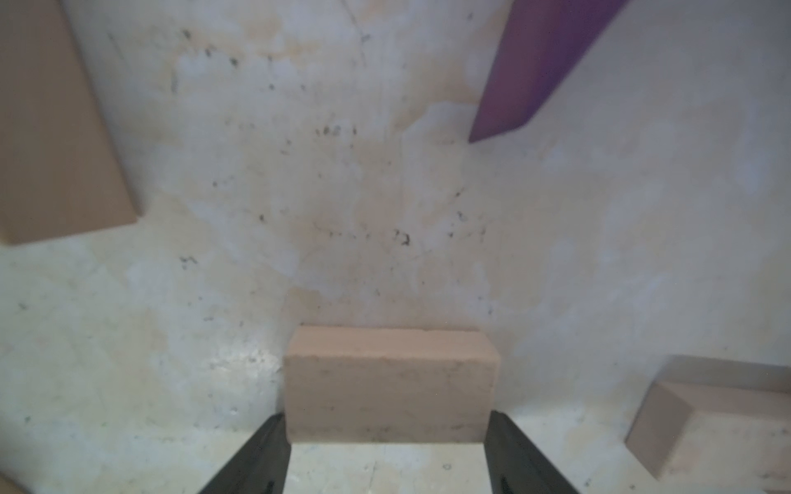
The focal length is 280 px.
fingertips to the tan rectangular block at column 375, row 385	3.0 centimetres
